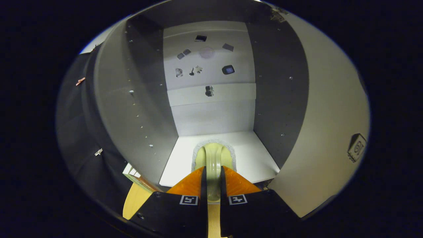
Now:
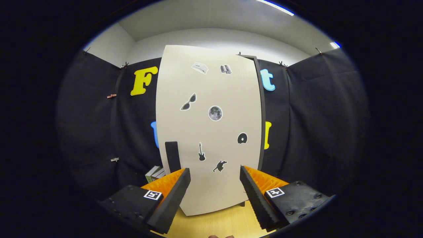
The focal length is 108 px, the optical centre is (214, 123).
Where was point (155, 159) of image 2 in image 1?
hidden
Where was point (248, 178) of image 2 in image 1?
on the gripper
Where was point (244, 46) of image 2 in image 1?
out of view
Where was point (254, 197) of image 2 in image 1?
on the gripper
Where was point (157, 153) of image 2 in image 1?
hidden
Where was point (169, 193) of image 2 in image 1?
on the gripper
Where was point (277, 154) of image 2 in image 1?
hidden
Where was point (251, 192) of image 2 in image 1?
on the gripper
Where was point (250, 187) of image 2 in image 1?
on the gripper
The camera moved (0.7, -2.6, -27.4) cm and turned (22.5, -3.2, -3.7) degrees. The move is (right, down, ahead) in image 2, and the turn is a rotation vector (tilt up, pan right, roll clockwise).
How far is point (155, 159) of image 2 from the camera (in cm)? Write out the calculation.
Match in image 1: hidden, so can't triangulate
Estimated depth ≈ 79.7 cm
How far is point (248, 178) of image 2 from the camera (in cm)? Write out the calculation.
Match in image 1: it moves with the camera, so can't triangulate
Estimated depth ≈ 11.0 cm
